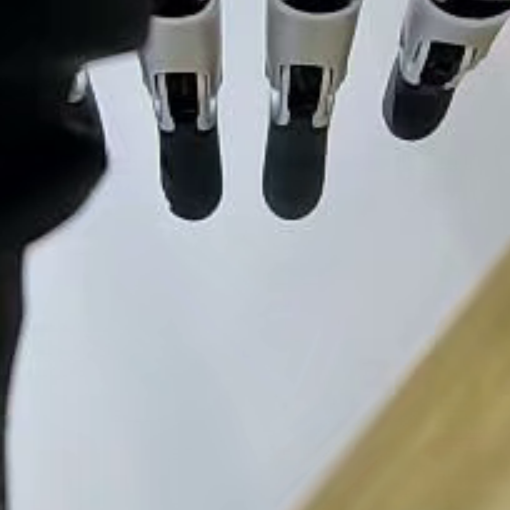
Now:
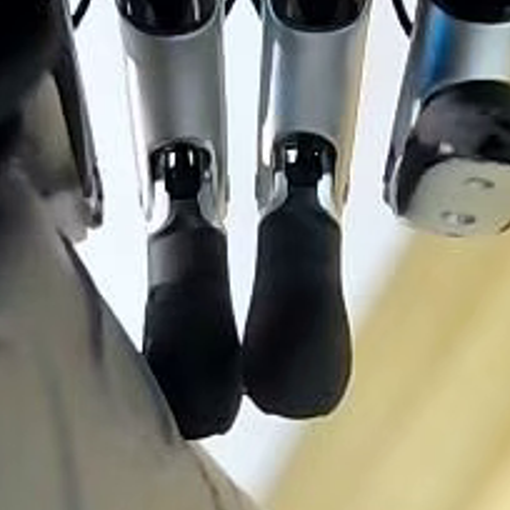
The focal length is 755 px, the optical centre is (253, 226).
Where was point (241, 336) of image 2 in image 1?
on the gripper
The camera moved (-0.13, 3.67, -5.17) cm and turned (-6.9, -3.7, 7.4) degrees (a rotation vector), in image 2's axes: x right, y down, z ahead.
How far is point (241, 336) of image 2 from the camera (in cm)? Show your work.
Match in image 1: it moves with the camera, so can't triangulate
Depth ≈ 12.3 cm
